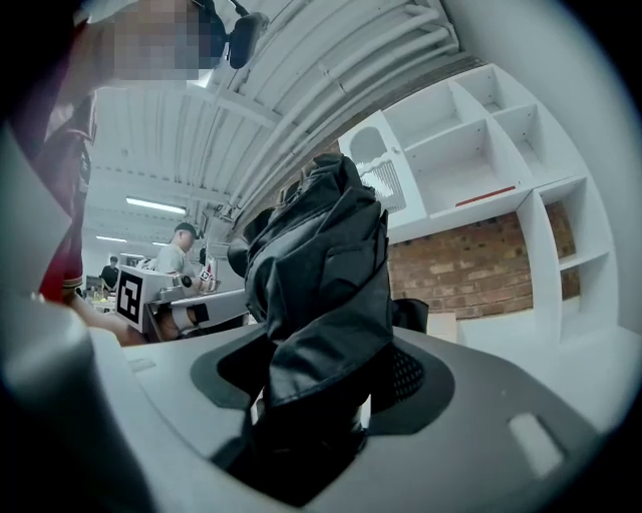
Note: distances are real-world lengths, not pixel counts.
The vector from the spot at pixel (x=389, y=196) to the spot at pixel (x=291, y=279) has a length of 63.3 centimeters.
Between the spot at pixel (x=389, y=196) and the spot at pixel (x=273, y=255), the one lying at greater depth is the spot at pixel (x=389, y=196).
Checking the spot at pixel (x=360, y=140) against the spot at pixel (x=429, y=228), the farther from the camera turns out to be the spot at pixel (x=360, y=140).
